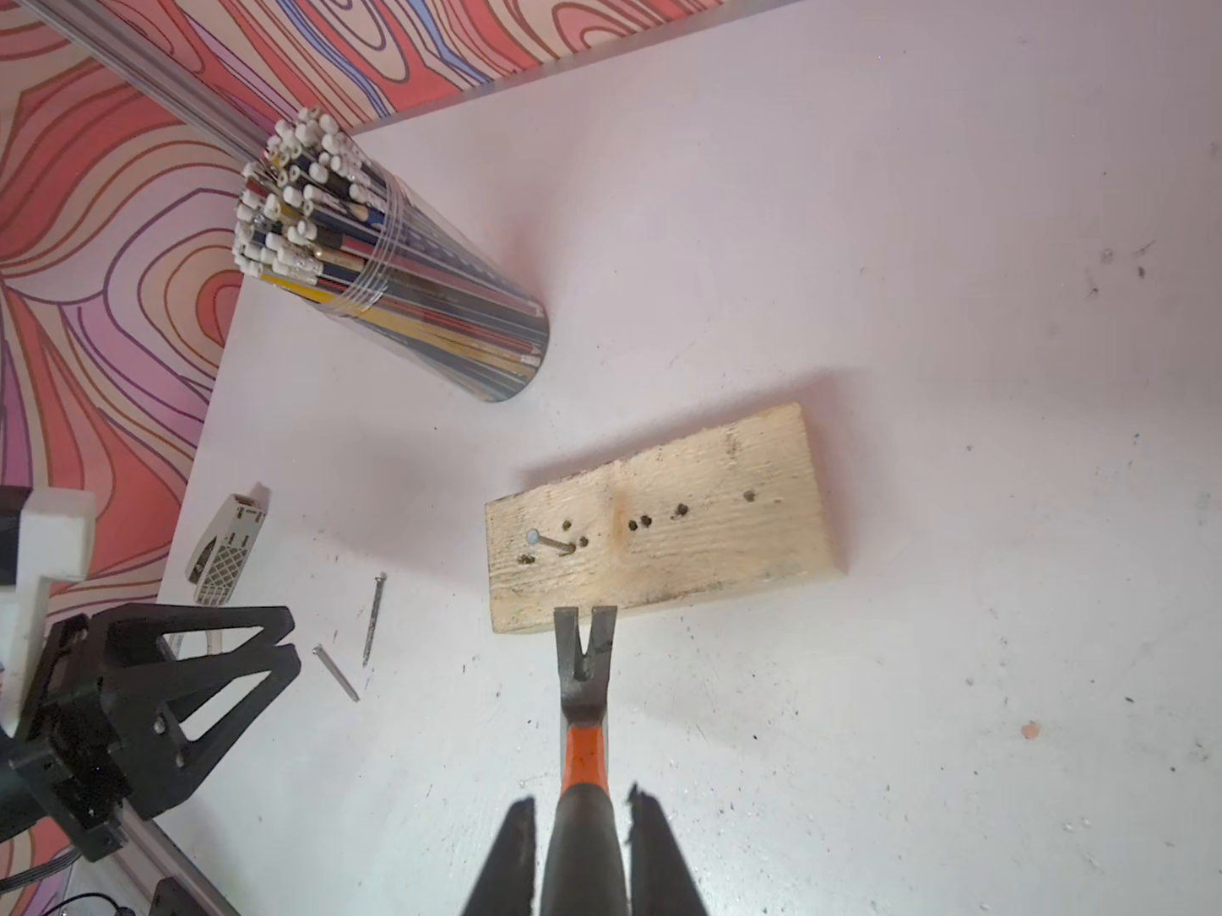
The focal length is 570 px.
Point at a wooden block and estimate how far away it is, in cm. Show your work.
Position in the image: (660, 544)
Edges: (636, 453), (667, 603)
Apparent span = √((667 - 636)² + (603 - 453)²) = 153 px
True span ≈ 8.0 cm
Depth = focal length × true span / apparent span = 570 × 8.0 / 153 = 29.8 cm
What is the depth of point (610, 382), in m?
0.388
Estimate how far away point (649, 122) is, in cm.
41.2
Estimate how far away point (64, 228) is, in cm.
57.4
